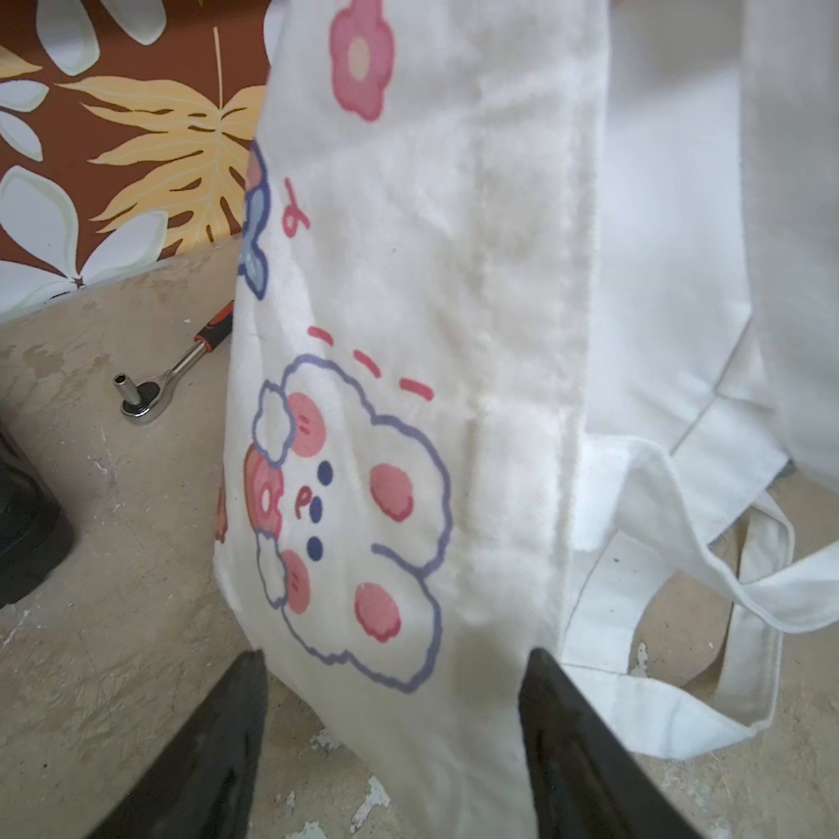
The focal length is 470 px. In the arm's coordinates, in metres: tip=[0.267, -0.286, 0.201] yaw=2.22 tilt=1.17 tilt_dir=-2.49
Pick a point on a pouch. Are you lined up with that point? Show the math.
Pouch: pixel (386, 255)
Going straight down, the gripper lands at: (408, 771)
Error right in the picture ~ -0.002 m
Error up in the picture ~ 0.074 m
Picture right, in the arm's axes = (cos(yaw), sin(yaw)) = (cos(2.22), sin(2.22)) = (-0.605, 0.797)
Picture up, in the arm's axes = (-sin(yaw), cos(yaw)) = (-0.797, -0.605)
Move = error right * picture right + error up * picture up = -0.002 * (-0.605, 0.797) + 0.074 * (-0.797, -0.605) = (-0.058, -0.046) m
Target = tip + move = (0.267, -0.286) + (-0.058, -0.046) = (0.209, -0.332) m
Length of the move = sqrt((-0.058)**2 + (-0.046)**2) = 0.074 m
Lined up (within 0.02 m)? 0.074 >= 0.02, so no
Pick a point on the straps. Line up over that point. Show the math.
Straps: pixel (747, 676)
Going straight down, the gripper lands at: (408, 771)
Error right in the picture ~ 0.186 m
Error up in the picture ~ 0.037 m
Picture right, in the arm's axes = (cos(yaw), sin(yaw)) = (cos(2.22), sin(2.22)) = (-0.605, 0.797)
Picture up, in the arm's axes = (-sin(yaw), cos(yaw)) = (-0.797, -0.605)
Move = error right * picture right + error up * picture up = 0.186 * (-0.605, 0.797) + 0.037 * (-0.797, -0.605) = (-0.142, 0.126) m
Target = tip + move = (0.267, -0.286) + (-0.142, 0.126) = (0.125, -0.160) m
Length of the move = sqrt((-0.142)**2 + 0.126**2) = 0.190 m
Lined up to begin with (within 0.02 m)? 0.190 >= 0.02, so no
